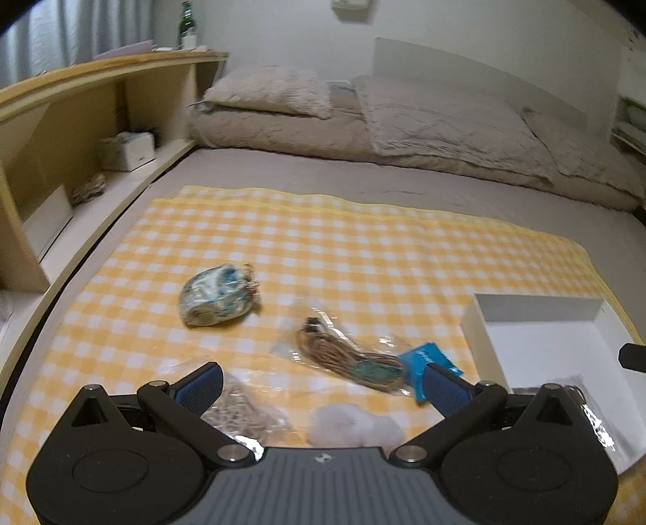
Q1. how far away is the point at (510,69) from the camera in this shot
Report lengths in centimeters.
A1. 83.4 cm or so.

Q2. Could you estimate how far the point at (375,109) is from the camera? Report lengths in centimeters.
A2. Close to 79.2 cm.

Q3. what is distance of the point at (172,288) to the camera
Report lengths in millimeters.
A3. 359 mm or so.

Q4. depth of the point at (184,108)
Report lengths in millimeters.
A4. That's 705 mm.

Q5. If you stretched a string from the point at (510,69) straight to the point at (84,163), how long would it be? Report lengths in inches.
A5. I get 63.2 in.

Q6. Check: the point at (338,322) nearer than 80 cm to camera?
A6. yep

